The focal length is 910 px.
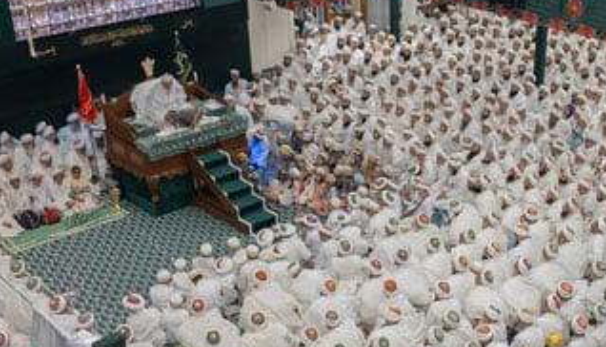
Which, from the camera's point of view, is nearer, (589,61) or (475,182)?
(475,182)

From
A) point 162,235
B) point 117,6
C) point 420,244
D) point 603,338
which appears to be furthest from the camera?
point 117,6

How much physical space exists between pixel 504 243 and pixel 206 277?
11.8 ft

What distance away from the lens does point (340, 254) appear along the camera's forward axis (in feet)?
36.5

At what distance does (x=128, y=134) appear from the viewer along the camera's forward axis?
1441 cm

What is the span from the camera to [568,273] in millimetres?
10593

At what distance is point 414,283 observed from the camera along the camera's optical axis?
10.2 meters

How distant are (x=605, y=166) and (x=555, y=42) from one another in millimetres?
6647

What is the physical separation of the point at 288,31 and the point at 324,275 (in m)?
10.2

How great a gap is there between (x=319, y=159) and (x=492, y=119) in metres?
2.94

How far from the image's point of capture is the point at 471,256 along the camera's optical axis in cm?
1085

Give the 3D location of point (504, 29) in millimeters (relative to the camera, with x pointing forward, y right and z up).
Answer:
(19928, 4426, 3168)

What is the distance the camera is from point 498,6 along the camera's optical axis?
15773mm

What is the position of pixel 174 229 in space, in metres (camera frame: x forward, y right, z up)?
(14.01, -1.91, -0.86)

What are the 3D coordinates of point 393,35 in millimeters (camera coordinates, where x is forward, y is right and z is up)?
(20367, 2026, 3060)

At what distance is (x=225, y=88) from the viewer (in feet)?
59.8

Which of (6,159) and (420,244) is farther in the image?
(6,159)

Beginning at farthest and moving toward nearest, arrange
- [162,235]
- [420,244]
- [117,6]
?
[117,6]
[162,235]
[420,244]

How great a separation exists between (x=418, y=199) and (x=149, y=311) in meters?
4.66

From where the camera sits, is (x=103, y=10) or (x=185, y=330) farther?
(x=103, y=10)

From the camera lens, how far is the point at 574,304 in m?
9.57

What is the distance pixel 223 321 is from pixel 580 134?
7.77 meters

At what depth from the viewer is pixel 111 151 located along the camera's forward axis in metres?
15.1
